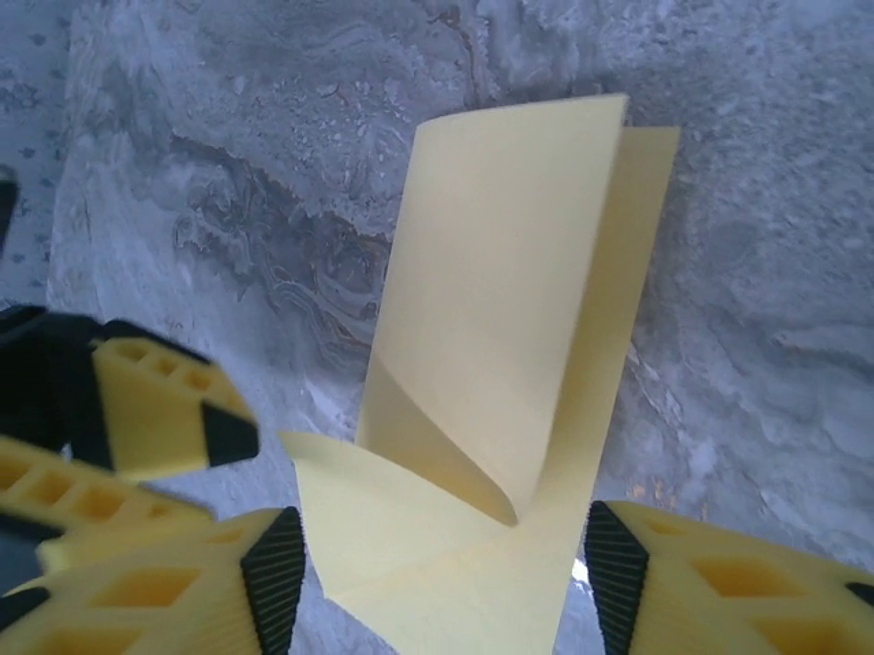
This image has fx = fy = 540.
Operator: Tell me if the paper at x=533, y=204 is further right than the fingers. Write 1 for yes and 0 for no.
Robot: 1
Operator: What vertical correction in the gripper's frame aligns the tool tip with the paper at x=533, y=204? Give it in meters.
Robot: Up 0.039 meters.
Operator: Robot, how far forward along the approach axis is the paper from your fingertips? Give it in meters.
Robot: 0.083 meters.
